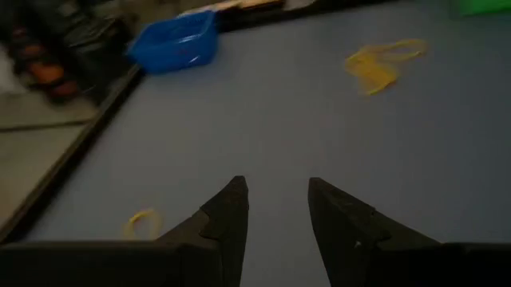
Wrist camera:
fingertip plane to the blue basket at (174,46): 370 millimetres
the blue basket at (174,46) left-right relation to gripper: left
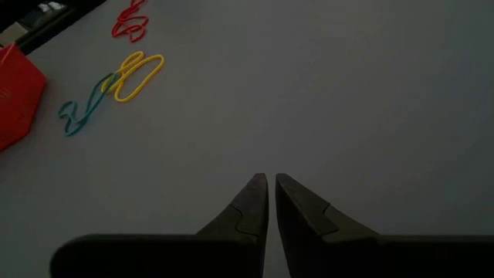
fingertip plane to the red basket at (23,79): 242 millimetres
the red basket at (23,79) left-right relation to gripper: left
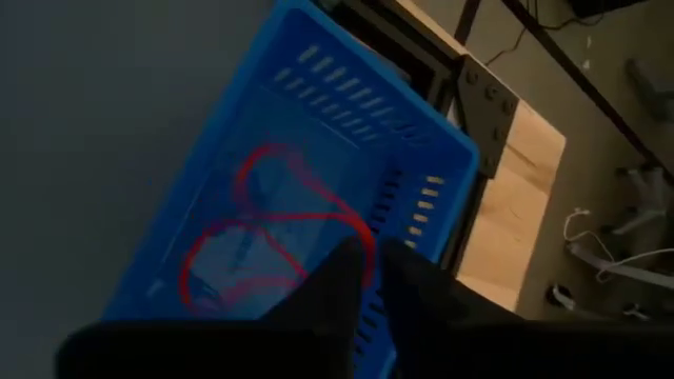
fingertip plane to the blue basket at (317,99): 76 millimetres
the blue basket at (317,99) left-right relation to gripper: left
